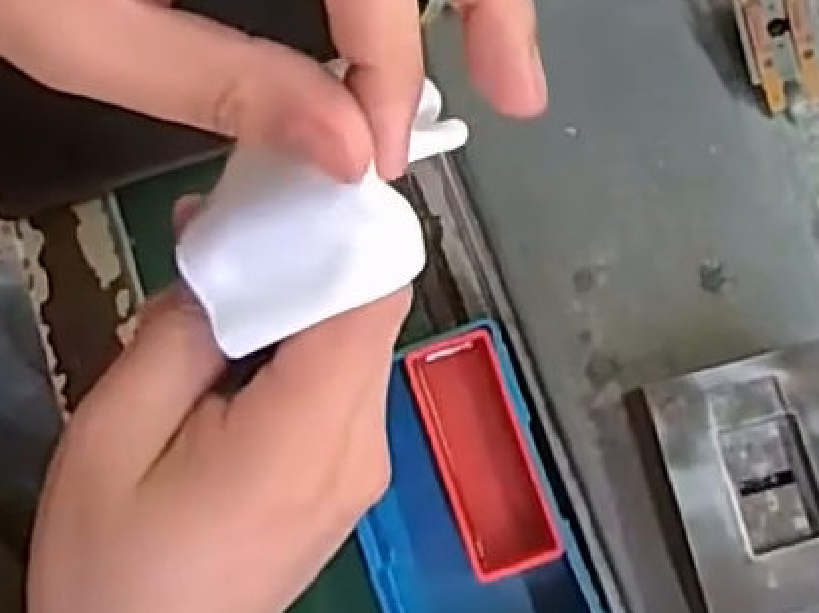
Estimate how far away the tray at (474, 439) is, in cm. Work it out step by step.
Edges: (442, 341), (523, 573)
Physical size ≈ 8.8 cm
Size in pixels = √((523 − 442)² + (573 − 341)²) = 246 px
Focal length ≈ 1130 px
Distance = focal length × physical size ÷ size in pixels = 1130 × 8.8 ÷ 246 = 40.4 cm
